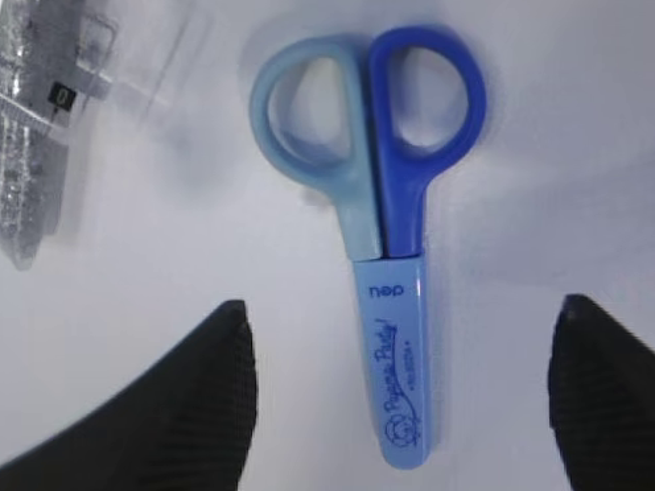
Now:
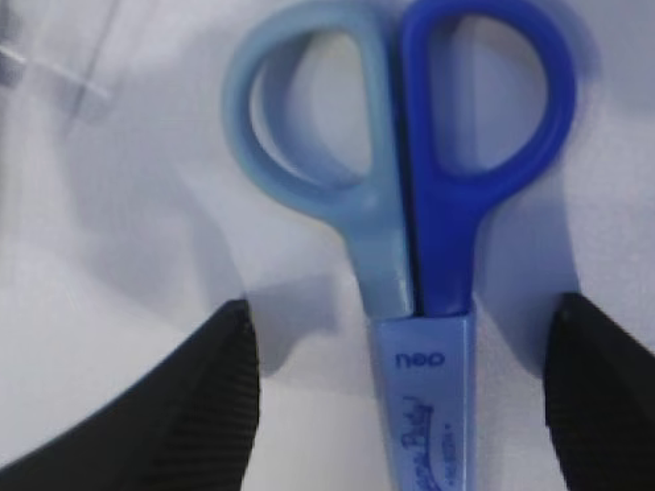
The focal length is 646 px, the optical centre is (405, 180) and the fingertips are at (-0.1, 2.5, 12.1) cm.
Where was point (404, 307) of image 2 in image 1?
[374, 252]
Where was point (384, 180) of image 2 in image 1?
[359, 160]
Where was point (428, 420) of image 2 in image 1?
[393, 338]
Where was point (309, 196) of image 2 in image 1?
[308, 172]
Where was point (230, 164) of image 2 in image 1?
[254, 149]
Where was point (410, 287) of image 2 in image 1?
[378, 237]
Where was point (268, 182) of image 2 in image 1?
[280, 163]
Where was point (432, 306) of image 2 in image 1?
[394, 251]
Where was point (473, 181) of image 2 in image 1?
[421, 160]
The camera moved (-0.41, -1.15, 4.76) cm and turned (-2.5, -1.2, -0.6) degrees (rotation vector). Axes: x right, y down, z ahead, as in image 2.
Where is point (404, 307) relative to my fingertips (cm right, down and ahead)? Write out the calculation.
Match in image 1: (374, 252)
Lens distortion: small
With the camera's turn undone = (374, 252) rotated by (2.5, 1.2, 0.6) degrees = (387, 223)
Parallax in y = 223 − 307 = -84 px
Pixels from centre = 223 − 180 = 43 px
Depth = (focal length × move down − pixels from centre × move ahead) ÷ parallax = (646 × (-1.15) − 43 × 4.76) ÷ (-84) = (-742.9 − 204.68) ÷ (-84) = -947.58 ÷ (-84) = 11.3 cm
Right of the camera = (x − centre x) × depth ÷ focal length = (404 − 405) × 11.3 ÷ 646 = 0.0 cm
Down from the camera = (y − centre y) × depth ÷ focal length = (307 − 180) × 11.3 ÷ 646 = 2.2 cm
Offset = (right, down, depth) − fingertips = (0.0, 2.2, 11.3) − (-0.1, 2.5, 12.1) = (0.1, -0.3, -0.8) cm
Is that point where the fingertips would close? yes
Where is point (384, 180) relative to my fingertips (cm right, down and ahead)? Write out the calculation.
Match in image 1: (359, 160)
Lens distortion: small
With the camera's turn undone = (359, 160) rotated by (2.5, 1.2, 0.6) degrees = (373, 131)
Parallax in y = 131 − 180 = -49 px
Pixels from centre = 131 − 180 = -49 px
Depth = (focal length × move down − pixels from centre × move ahead) ÷ parallax = (646 × (-1.15) − (-49) × 4.76) ÷ (-49) = (-742.9 − (-233.24)) ÷ (-49) = -509.66 ÷ (-49) = 10.4 cm
Right of the camera = (x − centre x) × depth ÷ focal length = (384 − 405) × 10.4 ÷ 646 = -0.3 cm
Down from the camera = (y − centre y) × depth ÷ focal length = (180 − 180) × 10.4 ÷ 646 = 0.0 cm
Offset = (right, down, depth) − fingertips = (-0.3, 0.0, 10.4) − (-0.1, 2.5, 12.1) = (-0.2, -2.5, -1.7) cm
Is that point where the fingertips would close? no
